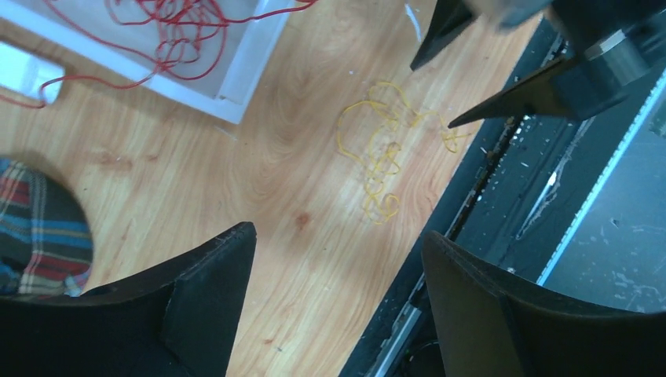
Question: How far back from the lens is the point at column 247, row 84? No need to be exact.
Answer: About 0.26 m

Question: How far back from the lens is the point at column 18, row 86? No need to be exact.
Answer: About 0.24 m

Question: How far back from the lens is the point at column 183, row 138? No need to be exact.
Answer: About 0.29 m

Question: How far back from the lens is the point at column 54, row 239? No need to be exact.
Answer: About 0.27 m

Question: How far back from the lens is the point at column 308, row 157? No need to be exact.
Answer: About 0.31 m

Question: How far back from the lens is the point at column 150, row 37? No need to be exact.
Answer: About 0.27 m

